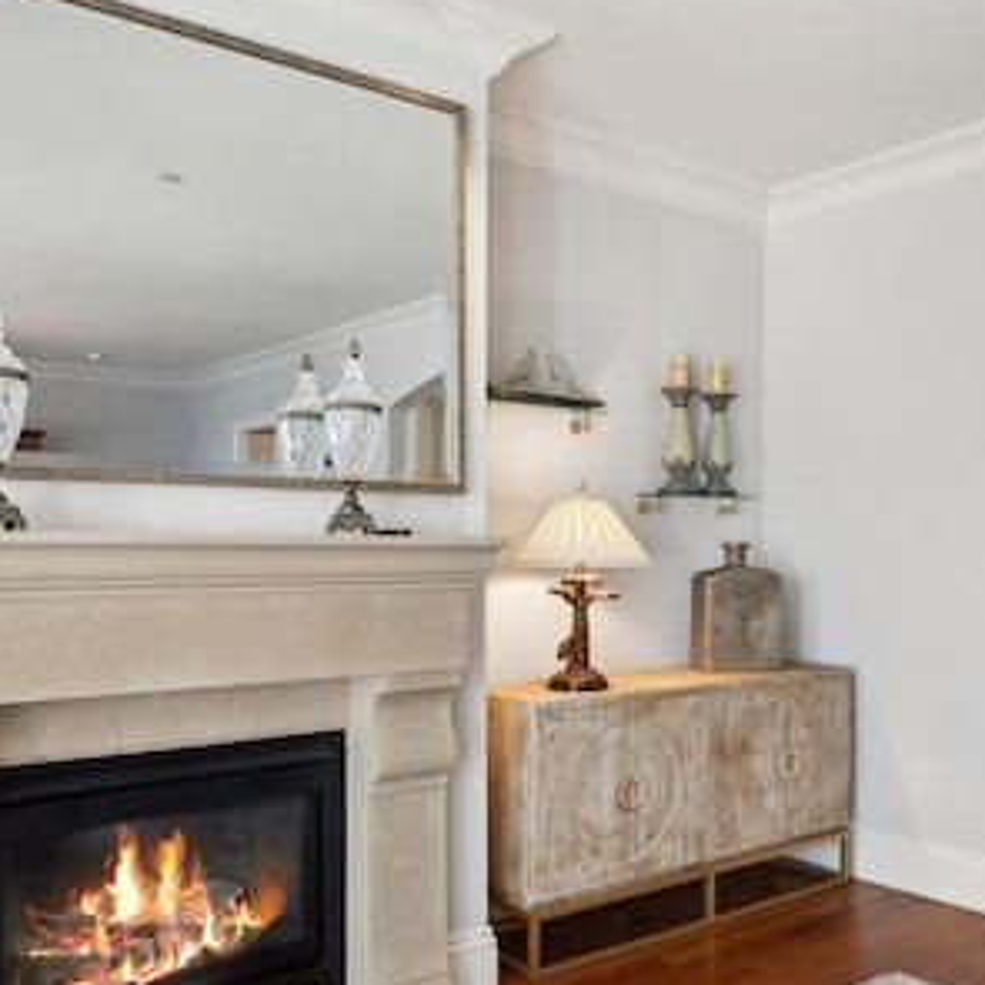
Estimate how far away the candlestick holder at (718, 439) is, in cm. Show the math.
Edges: (717, 392), (718, 498)
Real span ≈ 40.4 cm
Span in the image = √((718 − 717)² + (498 − 392)²) = 106 px
Focal length ≈ 1160 px
Distance = focal length × real span ÷ span in the image = 1160 × 40.4 ÷ 106 = 442.1 cm
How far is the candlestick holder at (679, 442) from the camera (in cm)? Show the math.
Edges: (678, 388), (678, 496)
Real span ≈ 39.7 cm
Span in the image = 496 − 388 = 108 px
Distance = focal length × real span ÷ span in the image = 1160 × 39.7 ÷ 108 = 426.4 cm
